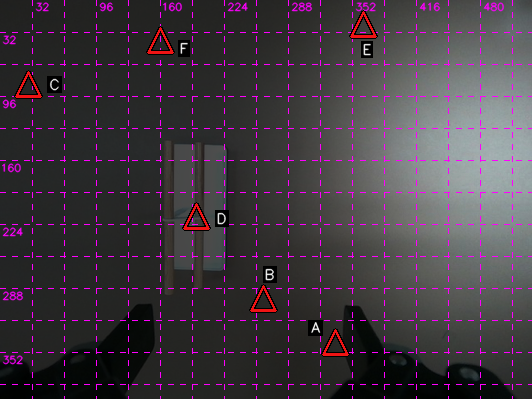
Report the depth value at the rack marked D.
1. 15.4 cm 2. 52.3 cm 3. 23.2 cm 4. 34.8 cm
2.
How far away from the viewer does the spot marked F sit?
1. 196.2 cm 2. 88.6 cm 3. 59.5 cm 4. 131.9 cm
3.
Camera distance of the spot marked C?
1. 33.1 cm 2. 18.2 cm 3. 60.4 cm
3.
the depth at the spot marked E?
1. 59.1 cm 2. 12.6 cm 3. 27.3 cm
1.
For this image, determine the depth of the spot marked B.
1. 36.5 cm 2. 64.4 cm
2.
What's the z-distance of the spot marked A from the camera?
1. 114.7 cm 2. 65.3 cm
2.
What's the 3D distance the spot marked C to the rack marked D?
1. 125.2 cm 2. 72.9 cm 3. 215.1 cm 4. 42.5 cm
4.
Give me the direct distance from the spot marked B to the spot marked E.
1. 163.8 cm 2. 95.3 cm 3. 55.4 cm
3.
